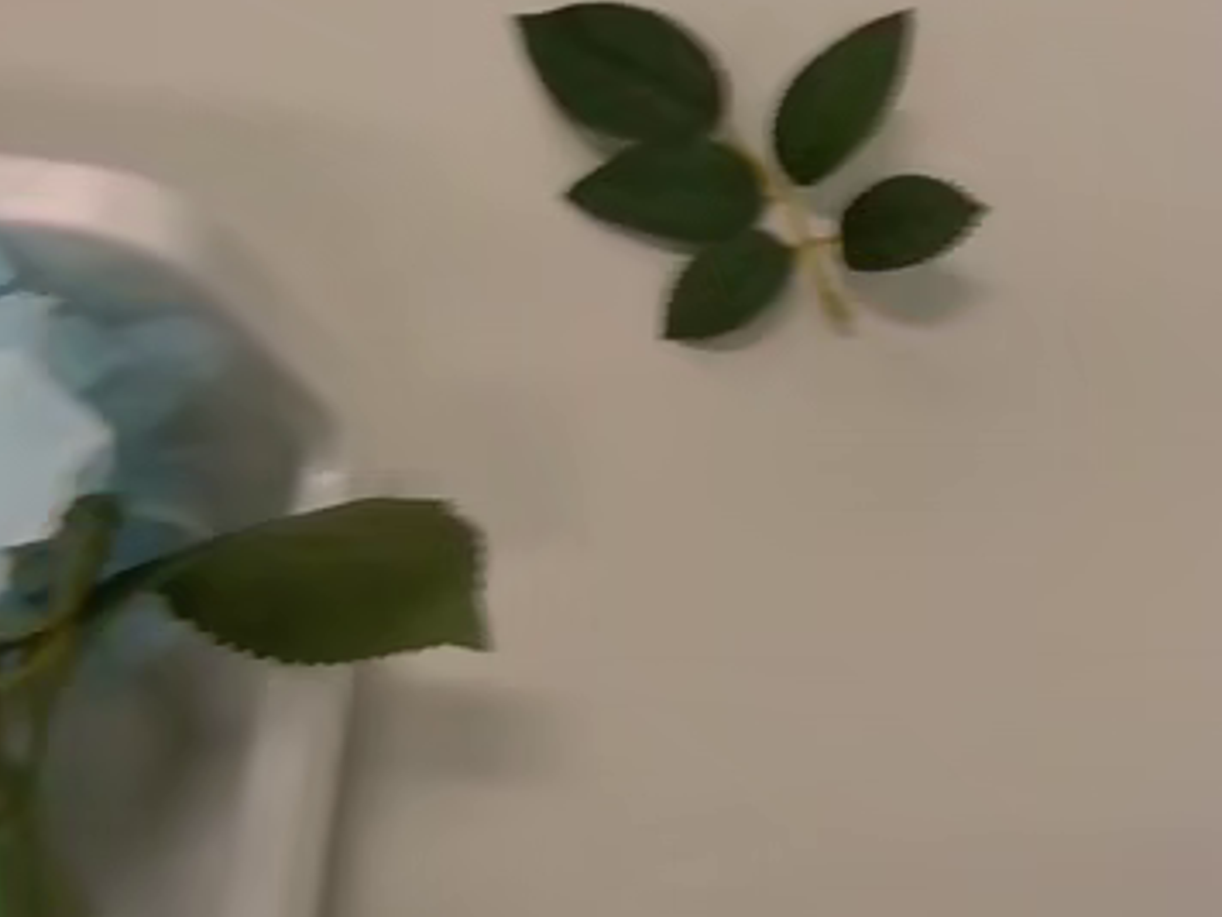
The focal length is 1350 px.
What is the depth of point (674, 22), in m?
0.425
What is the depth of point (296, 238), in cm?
39.1
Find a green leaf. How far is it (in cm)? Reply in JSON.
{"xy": [822, 118], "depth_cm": 42.3}
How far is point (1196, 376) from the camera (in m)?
0.419
